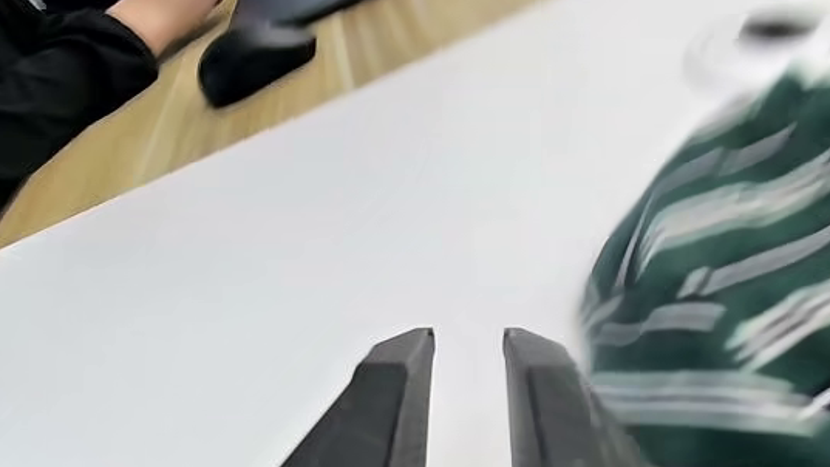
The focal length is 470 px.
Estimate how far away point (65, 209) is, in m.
0.33
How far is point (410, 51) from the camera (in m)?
0.32
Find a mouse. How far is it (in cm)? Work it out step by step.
Location: (258, 59)
Edge pixels: (199, 85), (299, 27)
Span in pixels = sqrt((299 - 199)^2 + (85 - 27)^2) = 116 px
True span ≈ 8.9 cm
Depth = focal length * true span / span in pixels = 470 * 8.9 / 116 = 36.1 cm
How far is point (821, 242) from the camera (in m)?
0.13
